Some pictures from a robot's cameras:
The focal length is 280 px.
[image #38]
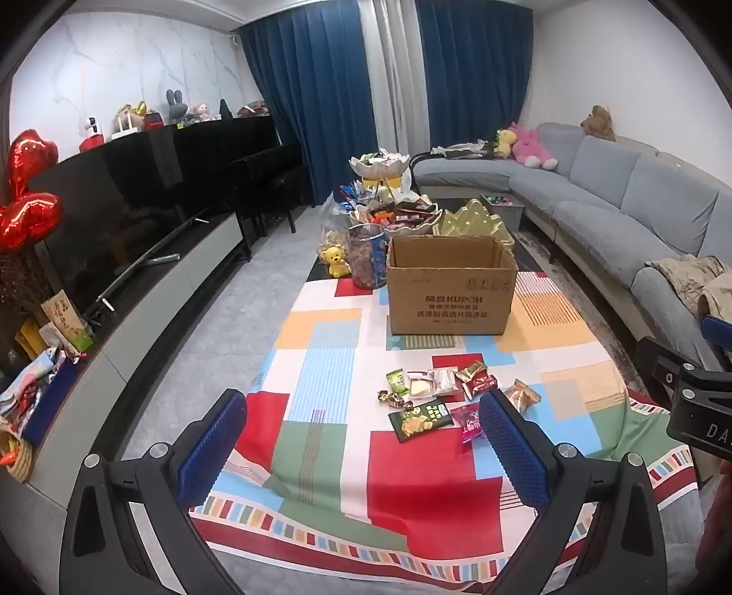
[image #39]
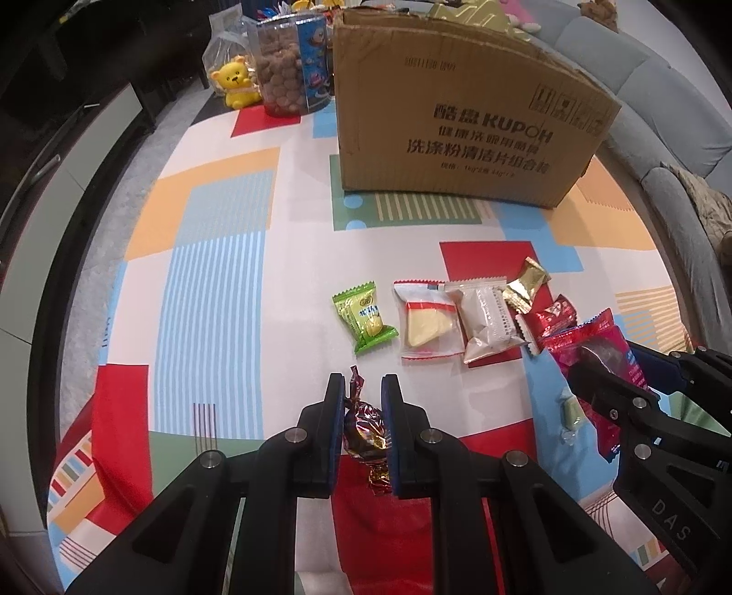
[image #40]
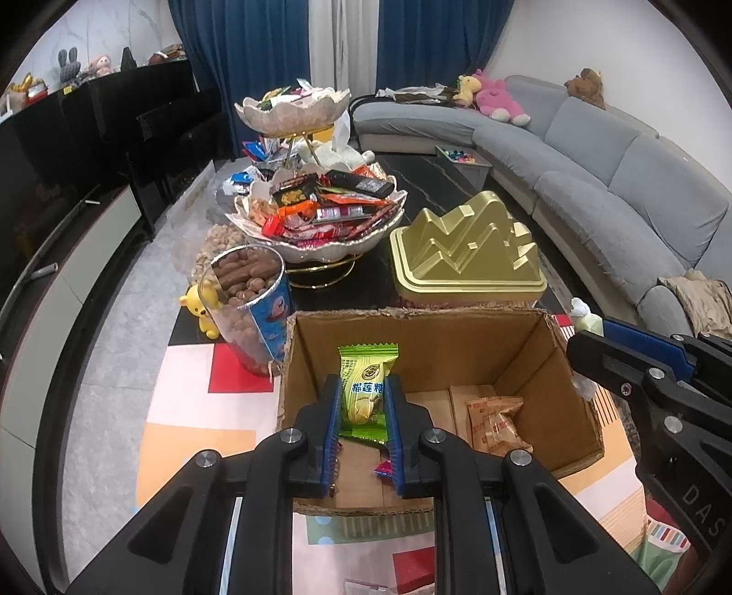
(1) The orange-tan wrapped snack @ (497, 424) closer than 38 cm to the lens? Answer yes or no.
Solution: Yes
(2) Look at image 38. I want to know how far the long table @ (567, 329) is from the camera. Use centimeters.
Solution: 48.9
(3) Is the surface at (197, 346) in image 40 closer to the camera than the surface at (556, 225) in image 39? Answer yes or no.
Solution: No
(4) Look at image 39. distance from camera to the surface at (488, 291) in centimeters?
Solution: 17.4
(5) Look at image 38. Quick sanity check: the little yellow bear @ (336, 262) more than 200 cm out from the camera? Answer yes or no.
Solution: No
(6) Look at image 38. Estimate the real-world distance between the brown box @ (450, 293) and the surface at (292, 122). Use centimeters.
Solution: 273.3
